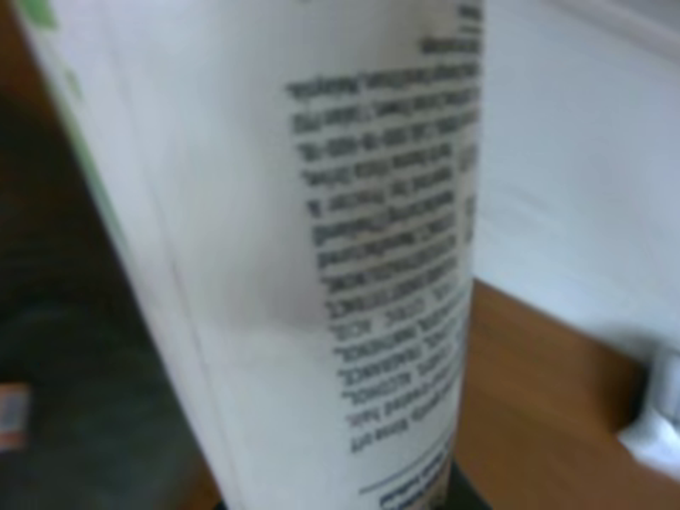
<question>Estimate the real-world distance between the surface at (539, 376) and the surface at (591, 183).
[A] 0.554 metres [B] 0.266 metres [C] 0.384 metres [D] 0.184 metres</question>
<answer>B</answer>
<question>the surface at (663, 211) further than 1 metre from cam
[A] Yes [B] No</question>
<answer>B</answer>
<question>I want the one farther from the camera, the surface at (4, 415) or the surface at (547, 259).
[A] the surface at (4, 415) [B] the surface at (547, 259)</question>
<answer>B</answer>
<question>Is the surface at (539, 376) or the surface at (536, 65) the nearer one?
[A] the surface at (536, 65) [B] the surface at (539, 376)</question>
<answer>A</answer>
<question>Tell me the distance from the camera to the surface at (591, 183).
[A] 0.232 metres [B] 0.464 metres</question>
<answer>B</answer>
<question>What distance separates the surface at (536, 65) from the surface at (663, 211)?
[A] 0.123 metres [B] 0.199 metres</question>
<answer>B</answer>
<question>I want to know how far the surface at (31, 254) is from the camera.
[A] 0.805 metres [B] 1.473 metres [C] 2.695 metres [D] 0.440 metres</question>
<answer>D</answer>
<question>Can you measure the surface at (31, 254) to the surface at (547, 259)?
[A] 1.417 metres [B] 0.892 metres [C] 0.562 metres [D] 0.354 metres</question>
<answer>C</answer>
